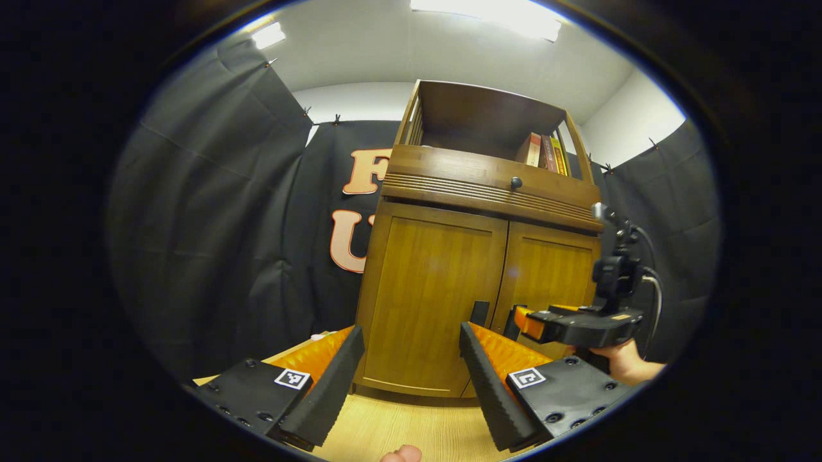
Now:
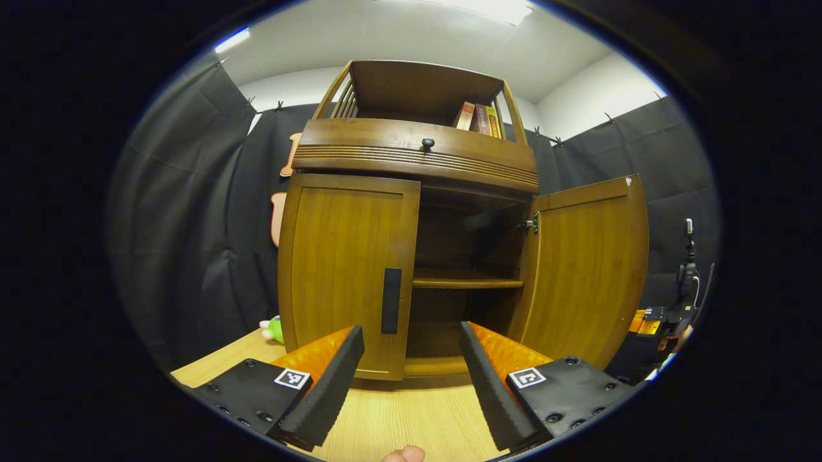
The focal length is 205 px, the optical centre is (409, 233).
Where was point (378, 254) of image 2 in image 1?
[466, 287]
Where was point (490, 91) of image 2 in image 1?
[554, 121]
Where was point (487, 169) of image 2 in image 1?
[563, 209]
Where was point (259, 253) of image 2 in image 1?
[313, 267]
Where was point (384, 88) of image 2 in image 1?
[452, 112]
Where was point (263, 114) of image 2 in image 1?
[320, 126]
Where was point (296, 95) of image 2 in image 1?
[352, 109]
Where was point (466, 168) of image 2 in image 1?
[547, 209]
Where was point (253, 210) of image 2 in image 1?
[310, 223]
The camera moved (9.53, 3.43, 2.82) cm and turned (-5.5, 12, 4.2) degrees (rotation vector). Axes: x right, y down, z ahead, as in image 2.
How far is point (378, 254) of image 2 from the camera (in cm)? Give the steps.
Same point in image 1: (466, 287)
Lens distortion: too large to triangulate
Estimated depth ≈ 38.4 cm
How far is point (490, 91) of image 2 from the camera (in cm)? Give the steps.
Same point in image 1: (554, 121)
Lens distortion: too large to triangulate
Estimated depth ≈ 60.3 cm
